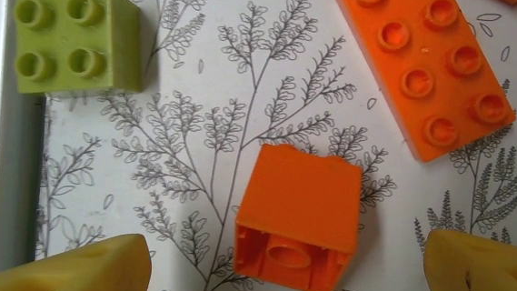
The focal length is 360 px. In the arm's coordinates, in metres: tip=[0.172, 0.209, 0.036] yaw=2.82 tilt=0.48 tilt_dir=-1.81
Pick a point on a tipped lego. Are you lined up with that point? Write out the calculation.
Tipped lego: pixel (298, 215)
Where the gripper would land: (287, 244)
Offset right in the image ≈ 0.003 m
Offset up in the image ≈ 0.009 m
Image right, in the arm's axes = (cos(yaw), sin(yaw)) = (cos(2.82), sin(2.82)) = (-0.949, 0.316)
Image up, in the arm's axes = (-sin(yaw), cos(yaw)) = (-0.316, -0.949)
Move = offset right × image right + offset up × image up = 0.003 × (-0.949, 0.316) + 0.009 × (-0.316, -0.949) = (-0.006, -0.008) m
Goal = tip + move = (0.172, 0.209) + (-0.006, -0.008) = (0.166, 0.201) m
Length of the move = √((-0.006)² + (-0.008)²) = 0.010 m
Lined up (within 0.02 m)? 0.010 < 0.02, so yes
